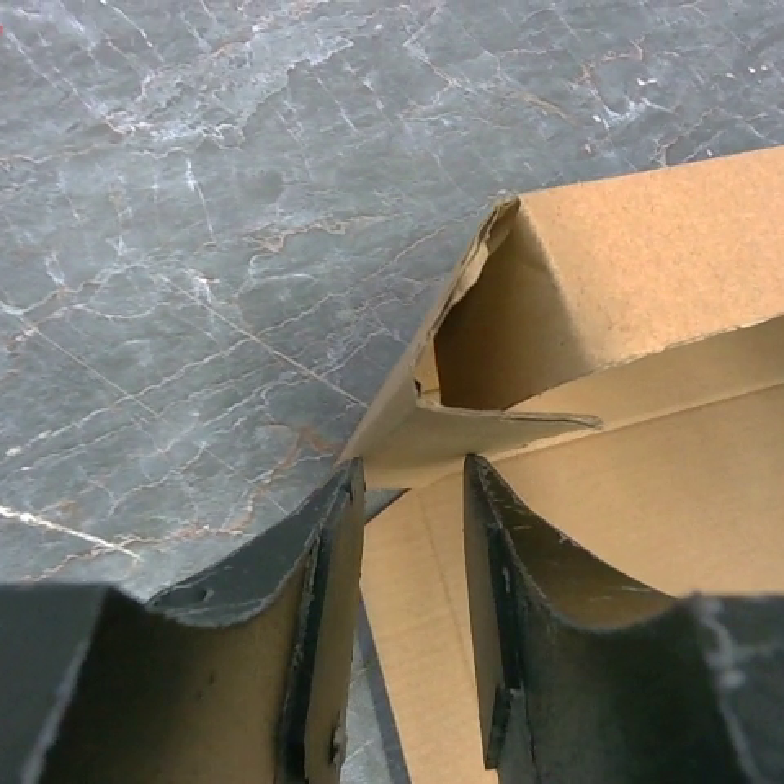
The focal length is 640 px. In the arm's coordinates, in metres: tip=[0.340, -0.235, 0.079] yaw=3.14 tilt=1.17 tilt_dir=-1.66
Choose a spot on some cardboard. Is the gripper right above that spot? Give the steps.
Cardboard: at (637, 342)
Where the gripper would land: (375, 509)
Offset right in the image: about 0.018 m
Offset up in the image: about 0.007 m
Image right, in the arm's axes = (cos(yaw), sin(yaw)) = (cos(3.14), sin(3.14)) = (-1.000, 0.002)
Image up, in the arm's axes = (-sin(yaw), cos(yaw)) = (-0.002, -1.000)
Move = offset right * image right + offset up * image up = 0.018 * (-1.000, 0.002) + 0.007 * (-0.002, -1.000) = (-0.018, -0.007) m
Target = tip + move = (0.340, -0.235) + (-0.018, -0.007) = (0.322, -0.242) m
Length of the move = sqrt((-0.018)^2 + (-0.007)^2) = 0.019 m
Lined up (within 0.02 m)? 0.019 < 0.02, so yes
